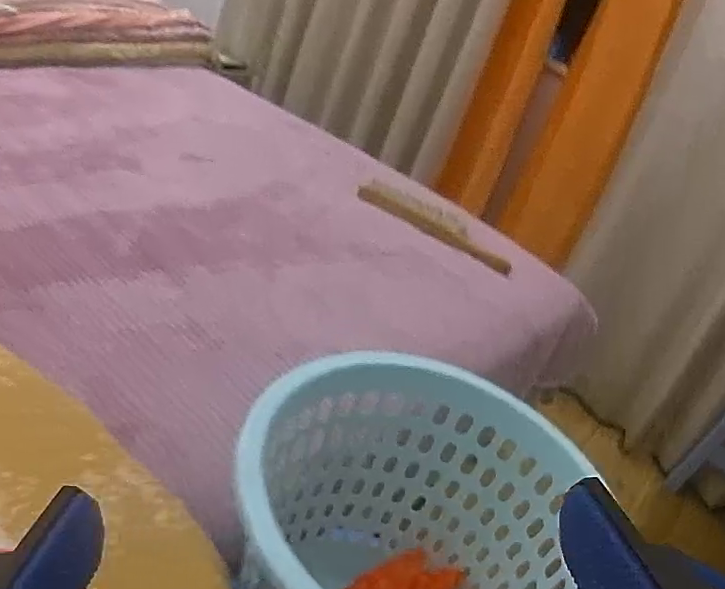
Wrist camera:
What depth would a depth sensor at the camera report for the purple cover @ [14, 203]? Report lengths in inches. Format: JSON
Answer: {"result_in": 30.0}
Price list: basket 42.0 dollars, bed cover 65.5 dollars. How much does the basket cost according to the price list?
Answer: 42.0 dollars
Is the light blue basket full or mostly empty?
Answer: Mostly empty
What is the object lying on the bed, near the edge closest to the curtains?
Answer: It is a wooden brush with a handle.
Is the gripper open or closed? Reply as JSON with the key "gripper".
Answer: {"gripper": "open"}
